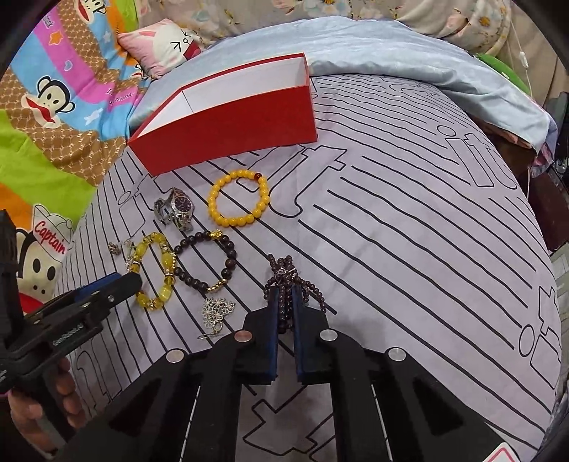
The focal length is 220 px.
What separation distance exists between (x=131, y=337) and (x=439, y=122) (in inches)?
16.15

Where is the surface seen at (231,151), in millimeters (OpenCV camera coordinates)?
(-61, -98, 228)

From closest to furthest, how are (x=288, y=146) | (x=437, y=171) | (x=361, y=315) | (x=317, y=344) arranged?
1. (x=317, y=344)
2. (x=361, y=315)
3. (x=437, y=171)
4. (x=288, y=146)

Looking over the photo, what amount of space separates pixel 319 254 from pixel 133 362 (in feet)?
0.599

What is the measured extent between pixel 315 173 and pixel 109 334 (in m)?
0.257

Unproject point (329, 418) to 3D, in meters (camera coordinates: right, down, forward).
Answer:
(0.026, 0.105, 0.096)

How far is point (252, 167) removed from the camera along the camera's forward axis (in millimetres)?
213

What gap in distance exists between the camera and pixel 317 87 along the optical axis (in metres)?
0.292

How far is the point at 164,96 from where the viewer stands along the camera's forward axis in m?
0.386

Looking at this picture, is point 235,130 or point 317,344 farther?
point 235,130

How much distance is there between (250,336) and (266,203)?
12.7 cm

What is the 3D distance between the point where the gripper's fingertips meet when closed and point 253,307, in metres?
0.029

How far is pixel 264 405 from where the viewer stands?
10.7 centimetres

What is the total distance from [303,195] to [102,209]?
0.317 meters

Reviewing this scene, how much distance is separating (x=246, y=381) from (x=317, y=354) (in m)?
0.027

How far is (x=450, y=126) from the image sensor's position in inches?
7.61

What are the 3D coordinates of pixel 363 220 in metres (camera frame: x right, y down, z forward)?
(0.058, -0.014, 0.158)

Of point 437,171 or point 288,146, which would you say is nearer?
point 437,171

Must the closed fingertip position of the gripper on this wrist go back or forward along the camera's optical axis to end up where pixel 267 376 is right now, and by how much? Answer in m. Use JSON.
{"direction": "back", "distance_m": 0.066}

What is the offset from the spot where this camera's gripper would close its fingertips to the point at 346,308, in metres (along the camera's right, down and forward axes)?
(0.037, 0.007, 0.001)

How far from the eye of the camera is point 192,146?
219mm

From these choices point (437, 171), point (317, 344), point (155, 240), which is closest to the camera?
point (317, 344)

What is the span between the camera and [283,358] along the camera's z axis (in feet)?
0.401

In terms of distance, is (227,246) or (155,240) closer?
(227,246)

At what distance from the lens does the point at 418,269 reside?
0.130 metres

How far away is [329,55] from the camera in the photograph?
0.305 metres

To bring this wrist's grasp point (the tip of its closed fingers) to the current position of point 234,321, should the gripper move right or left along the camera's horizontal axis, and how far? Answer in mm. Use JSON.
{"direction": "left", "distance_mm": 36}
